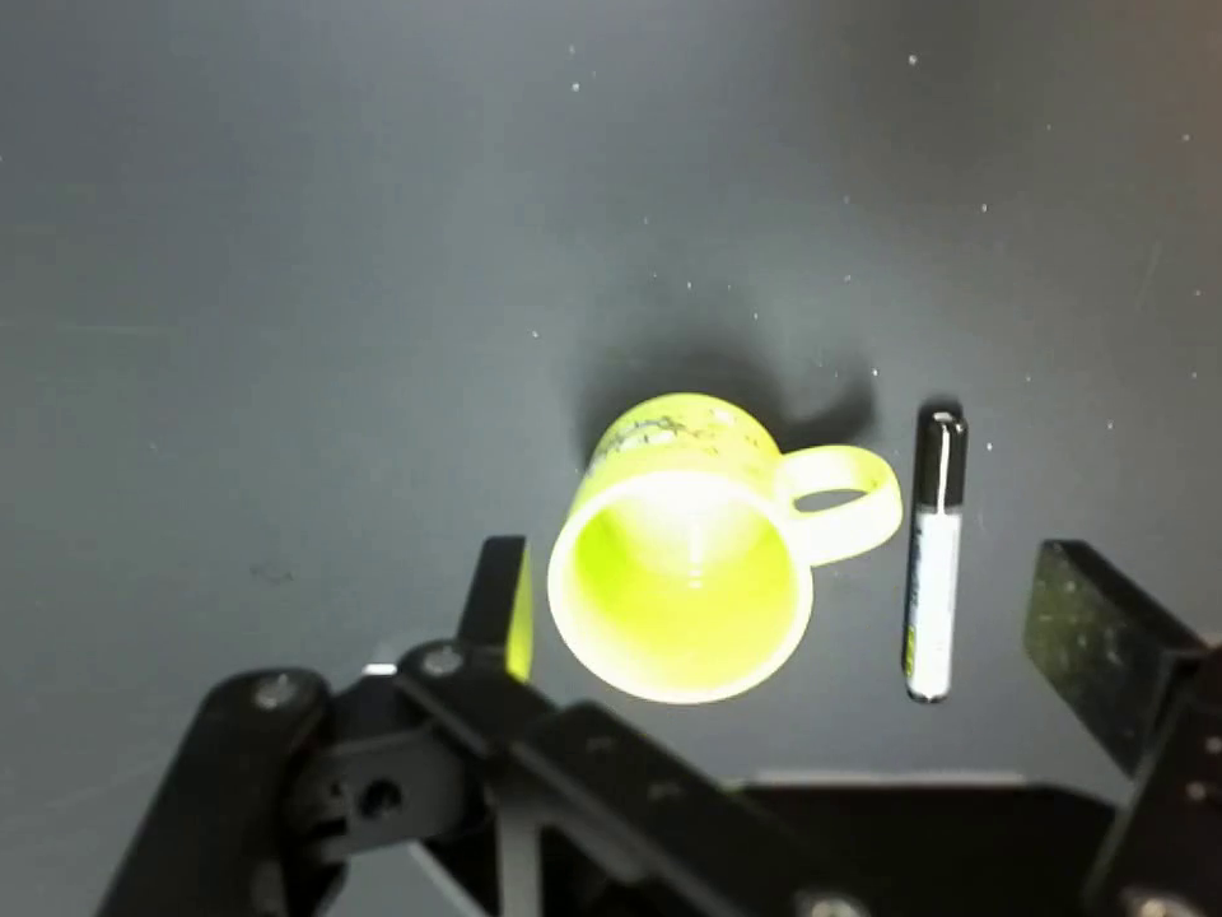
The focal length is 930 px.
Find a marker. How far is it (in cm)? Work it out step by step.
Location: (933, 587)
Edge pixels: (925, 702), (944, 399)
Size in the image = √((944 − 925)² + (702 − 399)²) = 304 px
Physical size ≈ 13.1 cm
Depth = focal length × physical size / size in the image = 930 × 13.1 / 304 = 40.1 cm
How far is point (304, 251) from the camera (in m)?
0.379
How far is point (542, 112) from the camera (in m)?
0.352
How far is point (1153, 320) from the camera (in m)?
0.356
